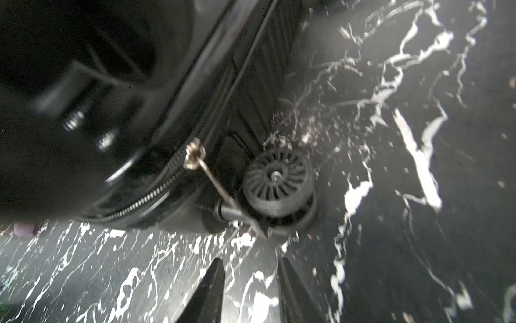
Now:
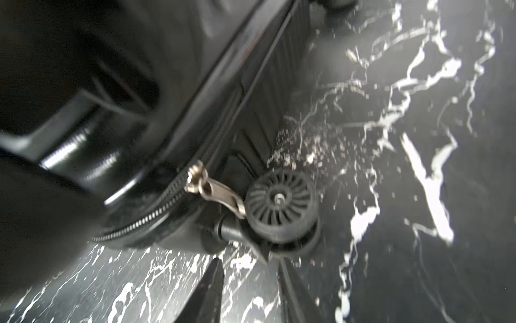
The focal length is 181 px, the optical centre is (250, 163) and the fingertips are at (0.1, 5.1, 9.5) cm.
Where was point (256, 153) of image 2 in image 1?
[252, 134]
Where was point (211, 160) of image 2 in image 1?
[208, 138]
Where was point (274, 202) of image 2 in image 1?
[271, 179]
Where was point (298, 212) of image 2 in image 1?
[294, 186]
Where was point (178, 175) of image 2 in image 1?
[176, 153]
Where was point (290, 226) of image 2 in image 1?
[287, 200]
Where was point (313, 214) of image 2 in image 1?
[309, 187]
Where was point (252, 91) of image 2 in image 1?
[245, 71]
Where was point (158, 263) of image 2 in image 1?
[161, 247]
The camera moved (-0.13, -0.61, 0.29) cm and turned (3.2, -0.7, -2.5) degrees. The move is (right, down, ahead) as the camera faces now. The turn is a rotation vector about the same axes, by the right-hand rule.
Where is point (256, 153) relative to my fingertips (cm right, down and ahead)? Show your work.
In image 1: (252, 134)
Lens distortion: small
Corrected for the turn = (252, 134) rotated by (-3.2, 0.7, 2.5) degrees = (255, 144)
Parallax in y = 144 - 153 = -9 px, too small to triangulate
Depth by eye ≈ 17.3 cm
Right of the camera = (x - centre x) * depth / focal length = (256 - 250) * 17.3 / 181 = 0.6 cm
Down from the camera = (y - centre y) * depth / focal length = (153 - 163) * 17.3 / 181 = -1.0 cm
From the fingertips = (right, down, depth) - fingertips = (0.6, -1.0, 17.3) - (0.1, 5.1, 9.5) = (0.5, -6.1, 7.8) cm
Between the fingers? no
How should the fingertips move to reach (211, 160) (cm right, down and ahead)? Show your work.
In image 1: (208, 138)
Lens distortion: small, but non-square pixels can throw off triangulation
Depth by eye ≈ 10.7 cm
Right of the camera = (x - centre x) * depth / focal length = (211 - 250) * 10.7 / 181 = -2.3 cm
Down from the camera = (y - centre y) * depth / focal length = (160 - 163) * 10.7 / 181 = -0.2 cm
From the fingertips = (right, down, depth) - fingertips = (-2.3, -0.2, 10.7) - (0.1, 5.1, 9.5) = (-2.4, -5.3, 1.2) cm
Between the fingers? no
